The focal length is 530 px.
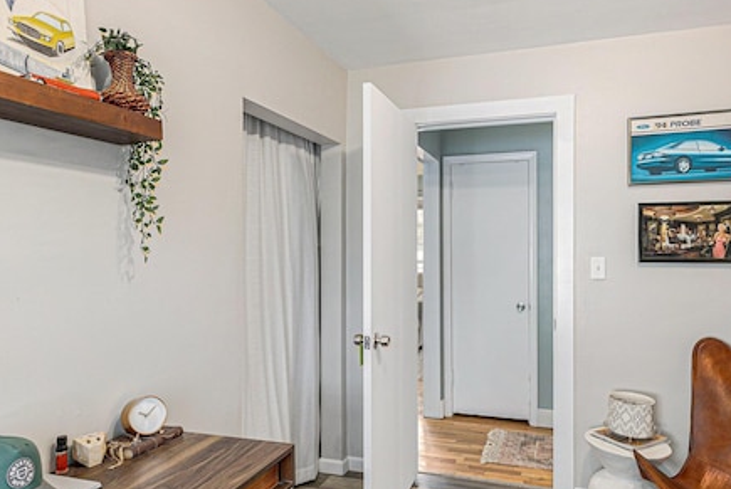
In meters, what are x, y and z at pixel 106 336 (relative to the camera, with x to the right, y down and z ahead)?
(-0.74, 0.27, 1.57)

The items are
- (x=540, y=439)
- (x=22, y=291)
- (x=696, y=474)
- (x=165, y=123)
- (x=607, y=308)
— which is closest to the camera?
(x=22, y=291)

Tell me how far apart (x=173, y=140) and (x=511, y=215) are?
9.44ft

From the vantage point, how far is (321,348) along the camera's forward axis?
3.15 meters

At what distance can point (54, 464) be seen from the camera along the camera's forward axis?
1383 millimetres

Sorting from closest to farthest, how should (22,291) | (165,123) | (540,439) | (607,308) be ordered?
(22,291), (165,123), (607,308), (540,439)

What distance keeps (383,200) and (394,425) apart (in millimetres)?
1101

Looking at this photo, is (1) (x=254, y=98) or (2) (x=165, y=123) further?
(1) (x=254, y=98)

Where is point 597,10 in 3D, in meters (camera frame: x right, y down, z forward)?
(1.04, -1.05, 2.32)

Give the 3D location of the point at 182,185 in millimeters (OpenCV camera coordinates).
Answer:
(-626, -202, 1872)

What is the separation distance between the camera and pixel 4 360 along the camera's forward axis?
4.27 ft

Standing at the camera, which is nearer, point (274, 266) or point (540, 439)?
point (274, 266)

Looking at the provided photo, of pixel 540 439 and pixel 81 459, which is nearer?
pixel 81 459

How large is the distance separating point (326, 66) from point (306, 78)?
27cm

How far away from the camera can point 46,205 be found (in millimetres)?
1407

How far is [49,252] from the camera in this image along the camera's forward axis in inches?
55.7

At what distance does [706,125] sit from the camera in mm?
2443

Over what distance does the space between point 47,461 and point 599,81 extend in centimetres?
274

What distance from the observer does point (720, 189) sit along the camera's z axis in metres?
2.43

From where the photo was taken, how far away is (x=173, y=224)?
1.83m

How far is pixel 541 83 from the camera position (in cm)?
275

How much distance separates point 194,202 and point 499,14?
1.57 m

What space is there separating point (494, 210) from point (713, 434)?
89.3 inches
